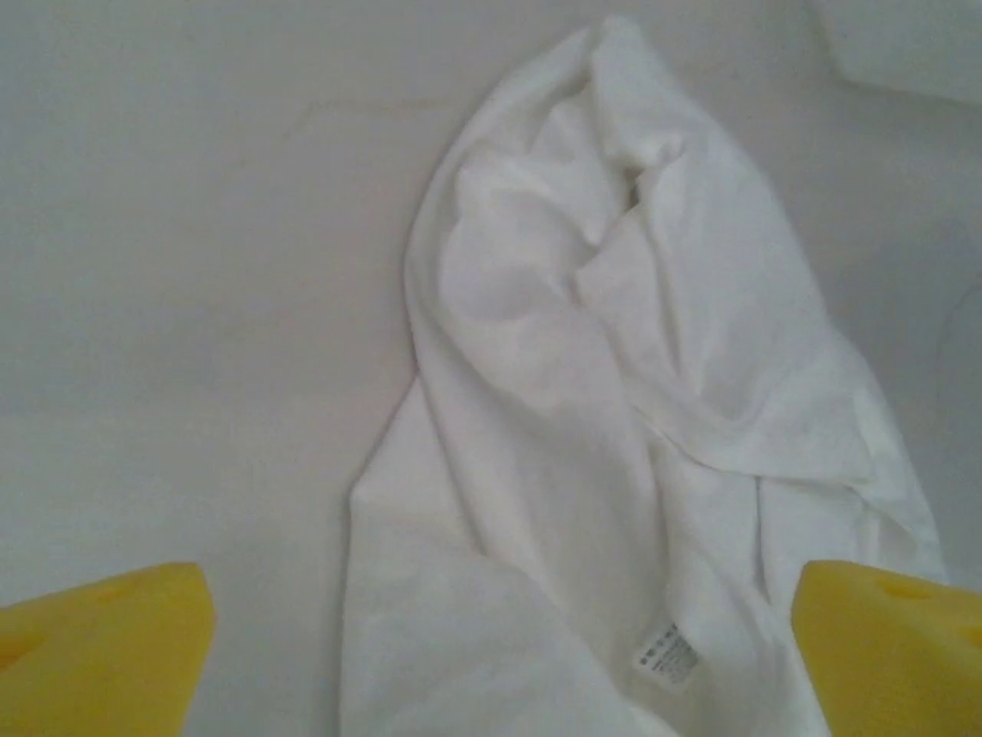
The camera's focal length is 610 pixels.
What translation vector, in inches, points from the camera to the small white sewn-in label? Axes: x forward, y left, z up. (9.5, -2.8, -4.6)
